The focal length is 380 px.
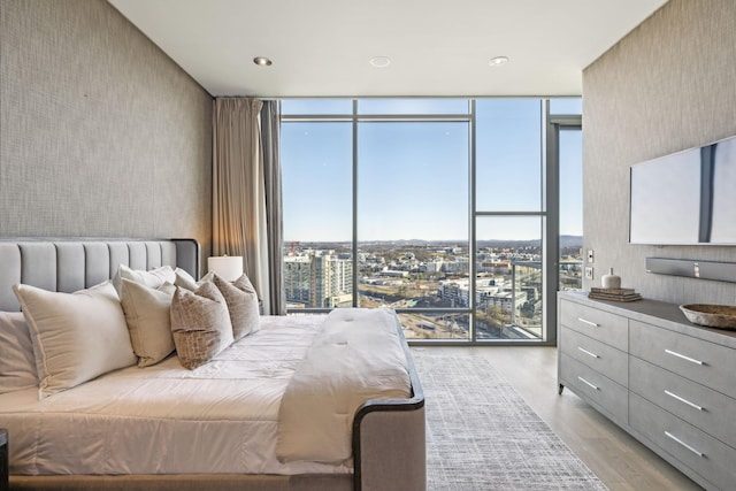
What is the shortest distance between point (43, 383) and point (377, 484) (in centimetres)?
136

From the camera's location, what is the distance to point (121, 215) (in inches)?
101

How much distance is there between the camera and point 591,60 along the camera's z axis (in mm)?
3146

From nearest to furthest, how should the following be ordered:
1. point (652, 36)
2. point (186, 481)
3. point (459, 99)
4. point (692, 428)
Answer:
point (186, 481) → point (692, 428) → point (652, 36) → point (459, 99)

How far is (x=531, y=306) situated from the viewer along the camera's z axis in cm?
435

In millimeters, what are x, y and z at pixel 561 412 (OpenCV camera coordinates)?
(1352, 1163, 2631)

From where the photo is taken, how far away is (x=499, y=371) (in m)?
3.45

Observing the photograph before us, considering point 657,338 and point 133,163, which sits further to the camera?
point 133,163

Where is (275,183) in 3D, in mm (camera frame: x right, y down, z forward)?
(-1006, -675, 4098)

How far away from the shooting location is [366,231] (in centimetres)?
432

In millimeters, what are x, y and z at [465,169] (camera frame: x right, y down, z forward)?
(1114, -870, 4324)

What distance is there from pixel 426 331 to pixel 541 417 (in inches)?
74.9

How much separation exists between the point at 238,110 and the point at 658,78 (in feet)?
11.8

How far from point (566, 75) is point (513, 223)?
157 centimetres

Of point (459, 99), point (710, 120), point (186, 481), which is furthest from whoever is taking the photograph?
point (459, 99)

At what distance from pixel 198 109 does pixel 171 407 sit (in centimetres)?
311

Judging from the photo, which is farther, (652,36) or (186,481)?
(652,36)

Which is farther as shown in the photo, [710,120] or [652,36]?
[652,36]

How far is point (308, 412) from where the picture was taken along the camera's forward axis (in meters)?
1.39

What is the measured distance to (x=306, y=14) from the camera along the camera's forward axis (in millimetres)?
2535

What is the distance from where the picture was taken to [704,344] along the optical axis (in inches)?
66.0

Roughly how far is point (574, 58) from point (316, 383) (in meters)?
3.26

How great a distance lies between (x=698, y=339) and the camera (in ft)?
5.61
